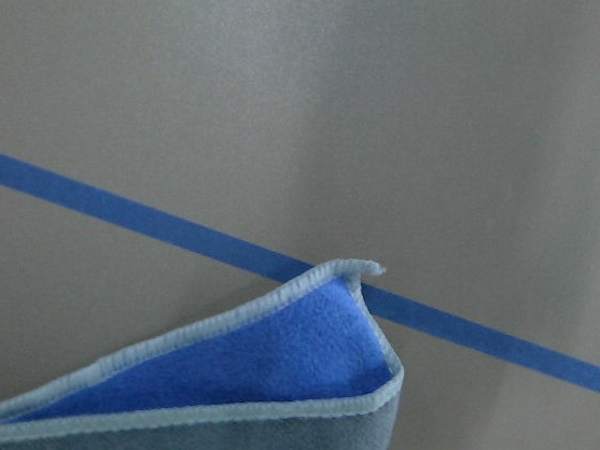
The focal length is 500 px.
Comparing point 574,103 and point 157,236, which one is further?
point 574,103

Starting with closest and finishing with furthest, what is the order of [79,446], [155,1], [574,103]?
[79,446] < [155,1] < [574,103]

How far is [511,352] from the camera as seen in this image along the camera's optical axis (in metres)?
0.20

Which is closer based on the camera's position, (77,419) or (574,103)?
(77,419)

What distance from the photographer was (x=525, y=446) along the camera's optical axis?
19.4 cm

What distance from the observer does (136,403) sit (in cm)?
17.4

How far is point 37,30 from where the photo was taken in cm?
18.2

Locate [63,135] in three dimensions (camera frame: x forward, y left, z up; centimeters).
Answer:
(18.0, 8.4, 3.2)

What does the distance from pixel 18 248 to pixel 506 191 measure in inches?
7.28

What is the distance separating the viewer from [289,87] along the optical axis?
19.2 centimetres

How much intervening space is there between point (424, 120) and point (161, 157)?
103mm

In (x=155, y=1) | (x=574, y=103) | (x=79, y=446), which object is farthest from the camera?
(x=574, y=103)

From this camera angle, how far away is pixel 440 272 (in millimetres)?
195

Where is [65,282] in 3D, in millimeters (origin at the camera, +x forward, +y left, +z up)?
(177, 82, -20)

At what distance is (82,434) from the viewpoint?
0.17 metres

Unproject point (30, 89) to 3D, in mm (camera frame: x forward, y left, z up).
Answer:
(180, 95, 48)

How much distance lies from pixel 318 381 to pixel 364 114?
103mm

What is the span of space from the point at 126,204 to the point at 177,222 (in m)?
0.02

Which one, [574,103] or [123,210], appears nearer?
[123,210]

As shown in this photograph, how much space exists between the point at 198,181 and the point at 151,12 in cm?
6.5

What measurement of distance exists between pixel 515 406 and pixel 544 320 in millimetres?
37

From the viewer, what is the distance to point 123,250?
0.590 ft

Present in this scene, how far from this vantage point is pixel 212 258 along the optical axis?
183 mm
